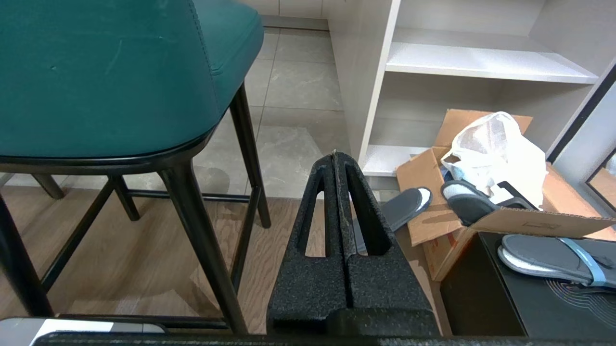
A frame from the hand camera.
the point at [118, 192] camera depth:
842 mm.
the point at [174, 253] camera distance:
875 mm.
3D distance between the point at [397, 148] and the point at [174, 253]:
797 mm.
range to the point at [557, 84]:
929 mm.
nearest to cam (the point at [598, 108]|the point at [39, 305]):
The point at [39, 305].
the point at [397, 148] distance from viewpoint:
1108 mm.
the point at [466, 162] camera range:
840 mm.
